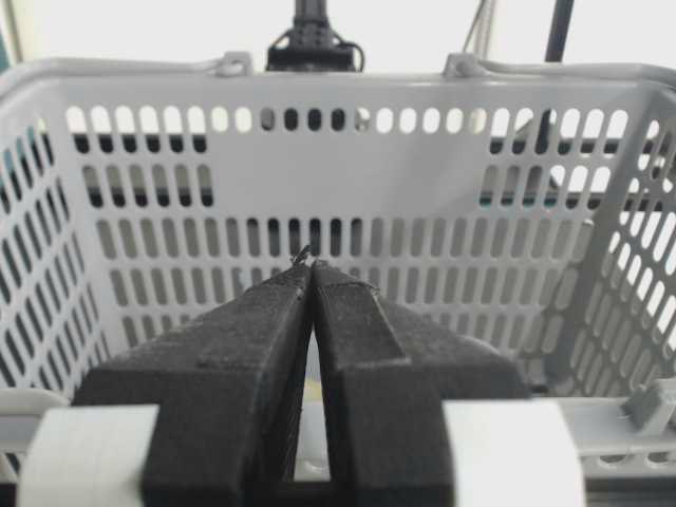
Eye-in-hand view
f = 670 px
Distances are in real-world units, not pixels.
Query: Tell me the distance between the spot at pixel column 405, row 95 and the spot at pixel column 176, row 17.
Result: Approximately 0.94 m.
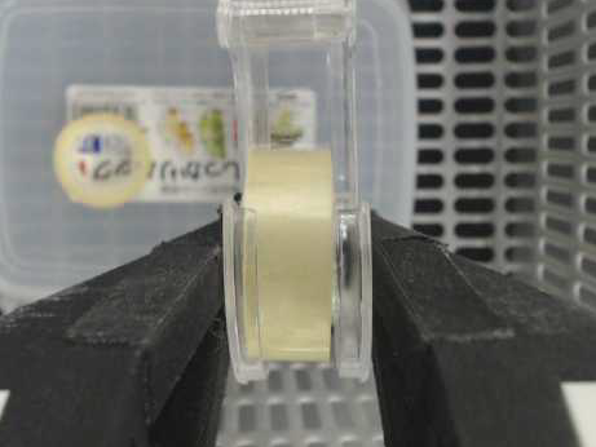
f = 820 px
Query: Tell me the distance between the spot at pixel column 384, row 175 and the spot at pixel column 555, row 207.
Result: Approximately 0.11 m.
